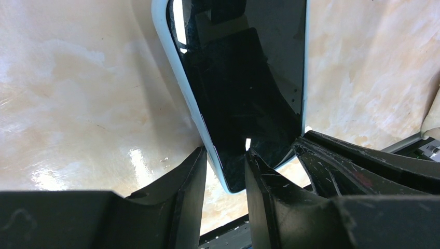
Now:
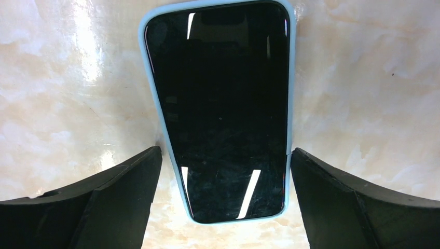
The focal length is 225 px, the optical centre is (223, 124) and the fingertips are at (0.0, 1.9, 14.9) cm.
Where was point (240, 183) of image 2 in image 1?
[269, 141]
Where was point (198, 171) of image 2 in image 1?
[233, 148]
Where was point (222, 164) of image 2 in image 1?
[254, 131]
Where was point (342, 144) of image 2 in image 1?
[337, 77]
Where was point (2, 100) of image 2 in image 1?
out of view
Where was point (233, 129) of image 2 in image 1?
[261, 95]
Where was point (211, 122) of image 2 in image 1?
[243, 94]
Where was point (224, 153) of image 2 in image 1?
[255, 119]
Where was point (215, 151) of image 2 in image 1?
[247, 122]
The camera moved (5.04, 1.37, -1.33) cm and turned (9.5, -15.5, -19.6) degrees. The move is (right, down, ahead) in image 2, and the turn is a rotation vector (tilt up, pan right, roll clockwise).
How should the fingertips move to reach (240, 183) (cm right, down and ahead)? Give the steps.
Match in image 1: (269, 141)
Lens distortion: small
Without the rotation = (269, 141) rotated by (-9.5, 15.5, 19.6) degrees = (323, 210)
Shift in x = 323 - 240 = 83 px
Pixels from centre = 323 - 223 = 100 px
Depth = (focal length × move right - pixels from centre × move ahead) / shift = (225 × 5.04 - 100 × (-1.33)) / 83 = (1134 - (-133)) / 83 = 1267 / 83 = 15.3 cm
Right of the camera = (x - centre x) × depth / focal length = (240 - 223) × 15.3 / 225 = 1.2 cm
Down from the camera = (y - centre y) × depth / focal length = (183 - 124) × 15.3 / 225 = 4.0 cm
Offset = (right, down, depth) - fingertips = (1.2, 4.0, 15.3) - (0.0, 1.9, 14.9) = (1.2, 2.1, 0.4) cm
Is that point where the fingertips would close? maybe
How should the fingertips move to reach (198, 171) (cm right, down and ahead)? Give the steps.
Match in image 1: (233, 148)
Lens distortion: small
Without the rotation = (233, 148) rotated by (-9.5, 15.5, 19.6) degrees = (280, 201)
Shift in x = 280 - 198 = 82 px
Pixels from centre = 280 - 223 = 57 px
Depth = (focal length × move right - pixels from centre × move ahead) / shift = (225 × 5.04 - 57 × (-1.33)) / 82 = (1134 - (-75.81)) / 82 = 1209.81 / 82 = 14.8 cm
Right of the camera = (x - centre x) × depth / focal length = (198 - 223) × 14.8 / 225 = -1.6 cm
Down from the camera = (y - centre y) × depth / focal length = (171 - 124) × 14.8 / 225 = 3.1 cm
Offset = (right, down, depth) - fingertips = (-1.6, 3.1, 14.8) - (0.0, 1.9, 14.9) = (-1.6, 1.2, -0.1) cm
Is that point where the fingertips would close? yes
